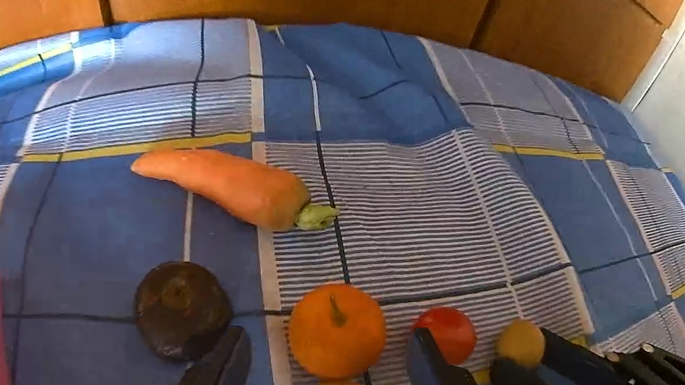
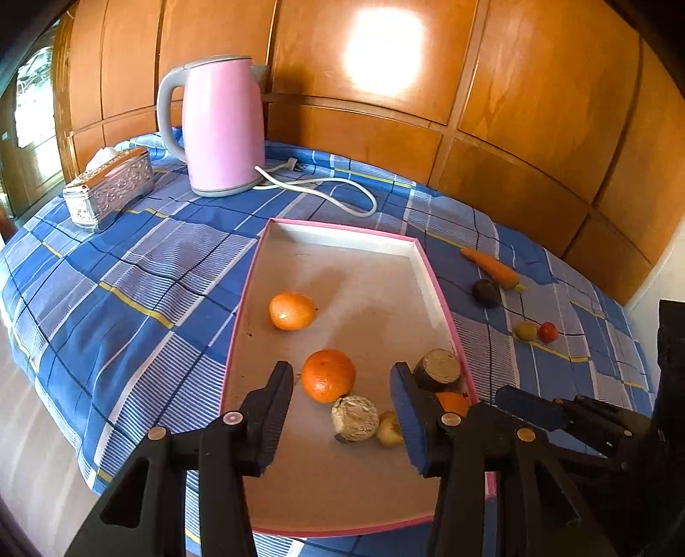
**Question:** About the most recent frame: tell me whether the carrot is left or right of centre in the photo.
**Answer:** right

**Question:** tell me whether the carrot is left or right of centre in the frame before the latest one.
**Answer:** left

